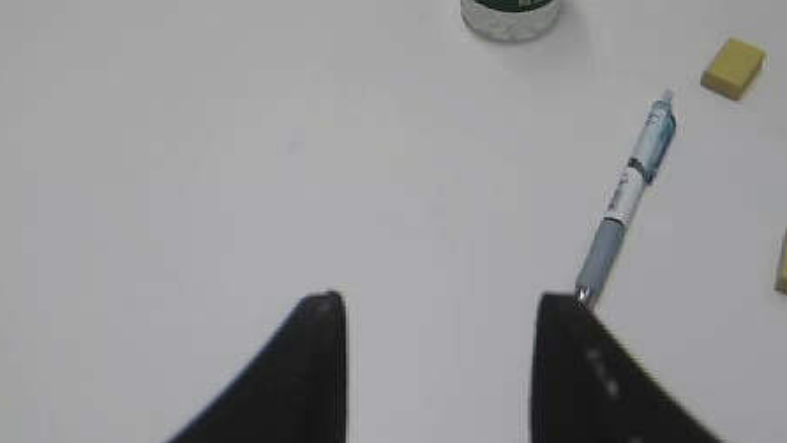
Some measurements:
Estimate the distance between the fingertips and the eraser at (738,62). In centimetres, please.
39.5cm

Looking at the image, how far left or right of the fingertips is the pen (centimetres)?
Right 11.9cm

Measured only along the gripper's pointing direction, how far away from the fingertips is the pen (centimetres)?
31.4cm

